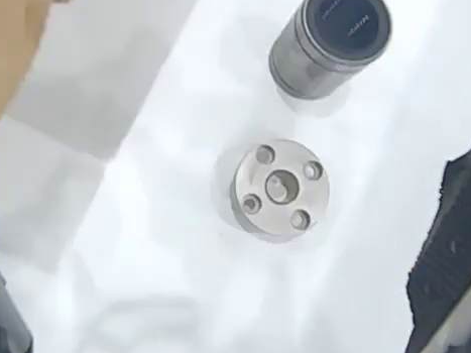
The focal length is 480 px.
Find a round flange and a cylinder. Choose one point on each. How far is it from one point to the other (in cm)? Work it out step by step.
Round flange: pixel (279, 182), depth: about 29.1 cm
Cylinder: pixel (334, 12), depth: about 27.7 cm
Offset in the image plane: about 10.4 cm
Depth offset = 29.1 - 27.7 = 1.4 cm
Total distance = sqrt(offset in the image plane^2 + depth offset^2) = sqrt(10.4^2 + 1.4^2) = 10.5 cm
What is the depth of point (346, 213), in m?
0.30
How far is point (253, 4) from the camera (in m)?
0.33
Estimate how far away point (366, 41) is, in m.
0.26
